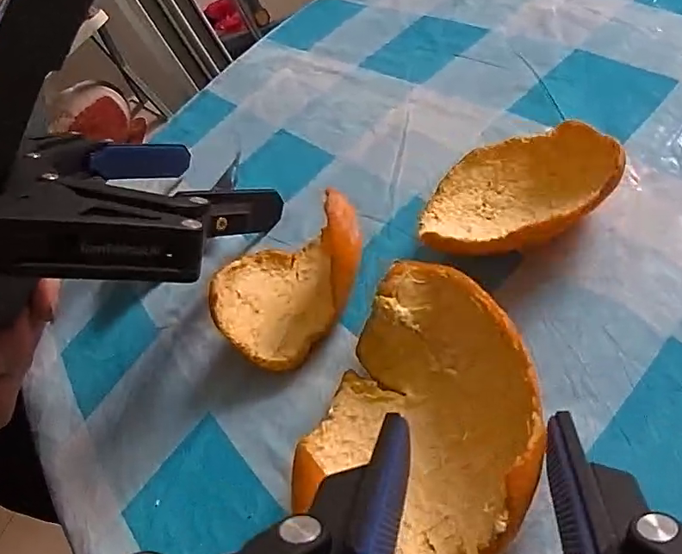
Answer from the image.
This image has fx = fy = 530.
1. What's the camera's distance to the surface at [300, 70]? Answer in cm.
31.5
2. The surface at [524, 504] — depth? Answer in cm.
9.9
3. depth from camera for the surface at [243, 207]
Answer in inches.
8.3
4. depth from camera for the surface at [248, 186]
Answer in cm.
26.3
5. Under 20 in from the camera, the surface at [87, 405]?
yes
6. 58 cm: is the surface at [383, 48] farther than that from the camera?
no
